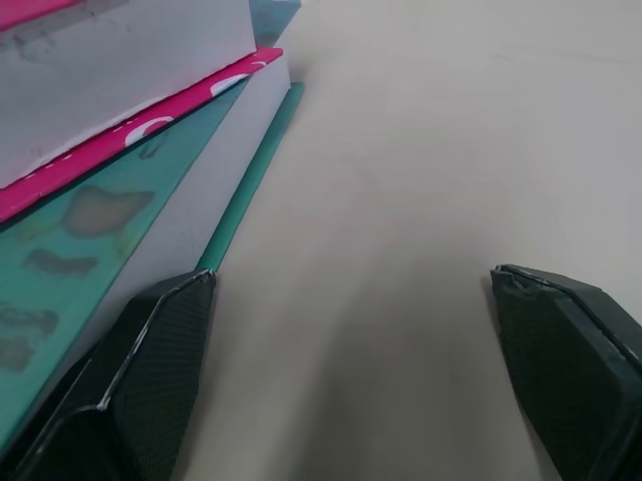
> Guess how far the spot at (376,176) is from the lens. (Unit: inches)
approx. 5.1 in
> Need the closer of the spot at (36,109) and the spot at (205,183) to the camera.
the spot at (36,109)
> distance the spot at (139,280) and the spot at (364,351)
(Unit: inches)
approx. 2.0 in
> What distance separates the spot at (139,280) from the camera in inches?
approx. 3.1 in
